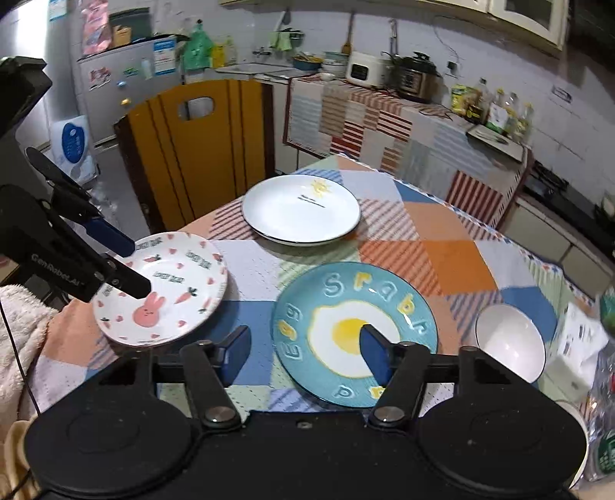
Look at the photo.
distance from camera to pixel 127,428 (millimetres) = 45
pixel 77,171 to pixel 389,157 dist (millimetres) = 1686
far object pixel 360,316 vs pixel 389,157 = pixel 389,157
